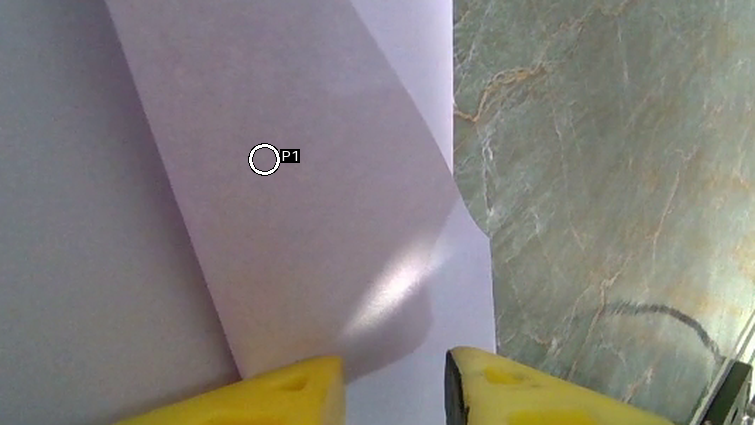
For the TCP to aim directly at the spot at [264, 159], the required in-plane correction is 1.8 cm left and 4.0 cm up.
